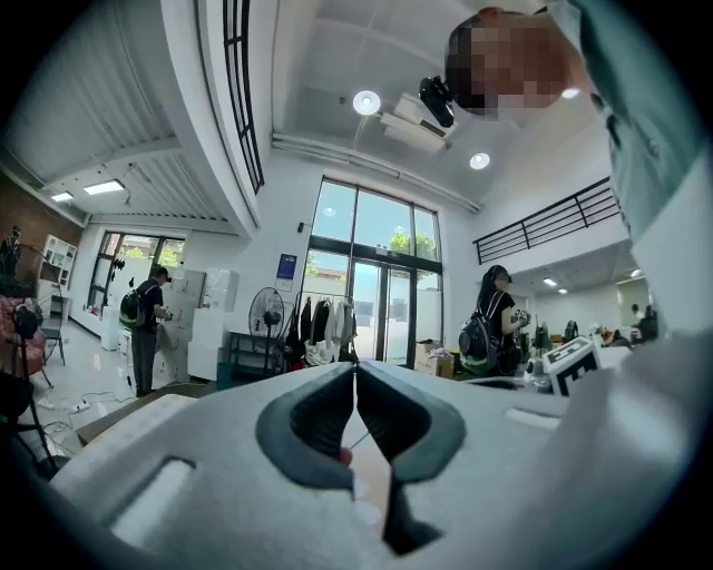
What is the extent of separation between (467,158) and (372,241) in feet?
13.203

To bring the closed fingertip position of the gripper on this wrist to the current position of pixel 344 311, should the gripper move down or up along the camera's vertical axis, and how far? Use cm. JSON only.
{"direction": "down", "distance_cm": 44.0}

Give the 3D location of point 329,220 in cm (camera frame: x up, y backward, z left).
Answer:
(137.9, -361.0, 62.4)

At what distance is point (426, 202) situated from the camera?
4.432m

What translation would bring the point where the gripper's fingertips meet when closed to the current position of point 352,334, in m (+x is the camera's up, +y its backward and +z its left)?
(-0.863, -2.719, 0.083)

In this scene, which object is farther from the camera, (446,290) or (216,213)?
(446,290)

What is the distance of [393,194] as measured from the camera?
427.0 cm

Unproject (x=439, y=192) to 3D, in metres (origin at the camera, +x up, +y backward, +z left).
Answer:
(2.609, -4.208, -2.384)

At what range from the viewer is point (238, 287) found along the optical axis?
2565 mm

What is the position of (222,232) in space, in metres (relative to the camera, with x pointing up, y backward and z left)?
(0.937, -2.568, 2.519)

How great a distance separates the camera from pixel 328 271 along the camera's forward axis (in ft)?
11.185

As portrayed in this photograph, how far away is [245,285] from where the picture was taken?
8.569ft

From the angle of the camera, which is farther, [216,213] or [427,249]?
[427,249]

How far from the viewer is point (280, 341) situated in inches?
99.84

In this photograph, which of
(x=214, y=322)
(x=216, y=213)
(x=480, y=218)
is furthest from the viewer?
(x=480, y=218)

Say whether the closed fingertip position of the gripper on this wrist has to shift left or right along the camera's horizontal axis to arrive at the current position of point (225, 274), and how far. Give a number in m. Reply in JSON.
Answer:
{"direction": "left", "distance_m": 2.068}

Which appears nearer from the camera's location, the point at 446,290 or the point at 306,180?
the point at 306,180

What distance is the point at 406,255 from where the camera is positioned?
13.354ft

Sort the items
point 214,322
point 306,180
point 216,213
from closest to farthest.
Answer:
1. point 214,322
2. point 216,213
3. point 306,180

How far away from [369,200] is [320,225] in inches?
60.97

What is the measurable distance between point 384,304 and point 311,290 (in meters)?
1.637

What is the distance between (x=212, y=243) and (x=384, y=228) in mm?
3809

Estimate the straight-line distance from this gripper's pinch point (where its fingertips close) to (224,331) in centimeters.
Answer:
281.7

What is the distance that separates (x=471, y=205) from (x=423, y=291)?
3330 mm

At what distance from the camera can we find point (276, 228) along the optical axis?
2958 millimetres

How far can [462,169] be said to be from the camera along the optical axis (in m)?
4.206

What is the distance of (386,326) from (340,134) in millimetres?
5120
